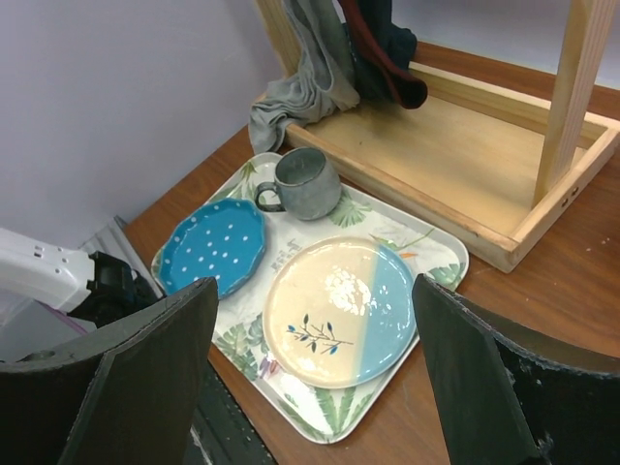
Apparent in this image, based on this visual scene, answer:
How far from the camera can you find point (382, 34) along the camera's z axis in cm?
50.7

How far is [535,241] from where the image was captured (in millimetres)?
462

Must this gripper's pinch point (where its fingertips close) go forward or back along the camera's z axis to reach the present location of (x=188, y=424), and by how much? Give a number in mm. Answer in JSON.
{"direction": "back", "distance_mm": 33}

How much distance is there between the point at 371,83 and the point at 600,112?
340 mm

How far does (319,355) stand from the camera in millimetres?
472

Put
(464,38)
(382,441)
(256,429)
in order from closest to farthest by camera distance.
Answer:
(382,441) < (256,429) < (464,38)

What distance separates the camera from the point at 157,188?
2.654ft

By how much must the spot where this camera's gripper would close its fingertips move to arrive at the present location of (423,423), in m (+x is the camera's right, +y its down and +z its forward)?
(0.115, 0.181, 0.257)

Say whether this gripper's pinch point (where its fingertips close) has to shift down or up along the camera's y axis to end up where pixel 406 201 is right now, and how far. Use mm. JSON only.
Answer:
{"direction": "up", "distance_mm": 69}

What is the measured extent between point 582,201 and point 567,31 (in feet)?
0.835

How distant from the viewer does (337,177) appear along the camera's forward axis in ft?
1.869

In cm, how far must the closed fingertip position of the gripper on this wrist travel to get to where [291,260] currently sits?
40.9

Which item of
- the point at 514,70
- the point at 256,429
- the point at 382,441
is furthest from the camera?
the point at 514,70

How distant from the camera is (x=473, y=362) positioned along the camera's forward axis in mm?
91

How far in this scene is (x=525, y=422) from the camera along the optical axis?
6.9cm

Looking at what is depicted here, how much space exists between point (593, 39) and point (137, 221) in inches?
29.68

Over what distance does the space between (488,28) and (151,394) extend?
81.7cm

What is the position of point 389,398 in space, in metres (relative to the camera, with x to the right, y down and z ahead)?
(0.082, 0.182, 0.431)

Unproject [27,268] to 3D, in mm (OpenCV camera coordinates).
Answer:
(-323, 34, 419)

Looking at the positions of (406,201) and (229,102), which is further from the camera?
(229,102)

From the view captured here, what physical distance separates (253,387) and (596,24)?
512mm

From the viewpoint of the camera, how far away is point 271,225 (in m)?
0.622

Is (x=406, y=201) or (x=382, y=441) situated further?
(x=406, y=201)

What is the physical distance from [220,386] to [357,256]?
0.254 m

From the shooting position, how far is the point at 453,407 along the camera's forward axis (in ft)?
0.343

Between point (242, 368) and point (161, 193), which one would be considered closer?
point (242, 368)

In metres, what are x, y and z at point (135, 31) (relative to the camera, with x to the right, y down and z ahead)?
(-0.311, -0.352, 0.641)
